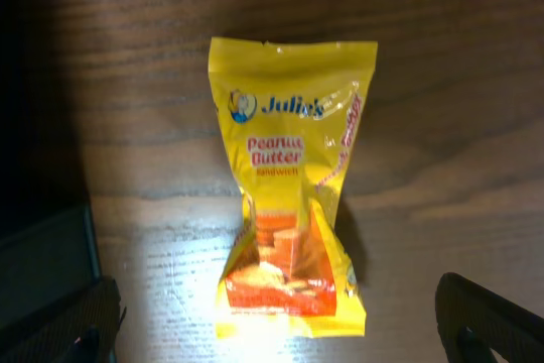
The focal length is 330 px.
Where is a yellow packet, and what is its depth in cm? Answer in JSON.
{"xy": [290, 89], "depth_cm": 12.0}
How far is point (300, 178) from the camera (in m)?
0.123
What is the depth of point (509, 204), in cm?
14.6
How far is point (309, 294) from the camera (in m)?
0.131
